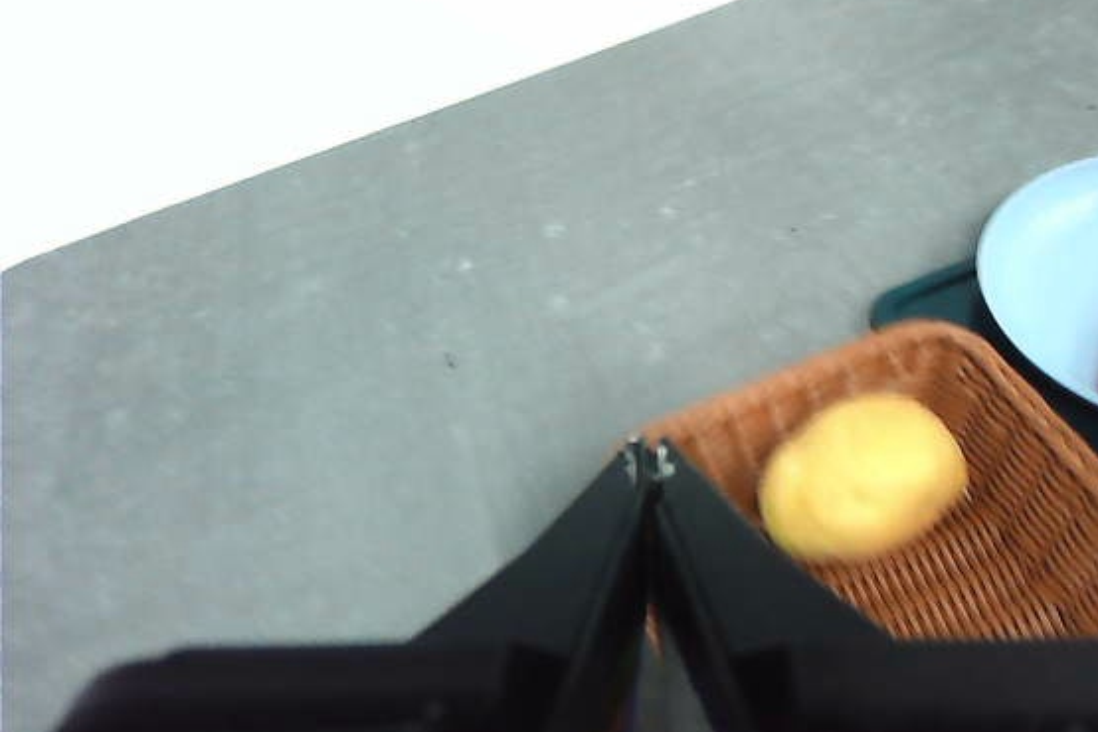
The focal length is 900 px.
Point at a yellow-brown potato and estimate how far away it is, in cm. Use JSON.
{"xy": [873, 473], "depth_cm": 37.9}
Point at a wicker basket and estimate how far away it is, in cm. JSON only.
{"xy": [1049, 552], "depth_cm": 38.7}
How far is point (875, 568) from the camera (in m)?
0.409
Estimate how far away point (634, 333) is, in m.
0.553
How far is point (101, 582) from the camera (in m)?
0.495
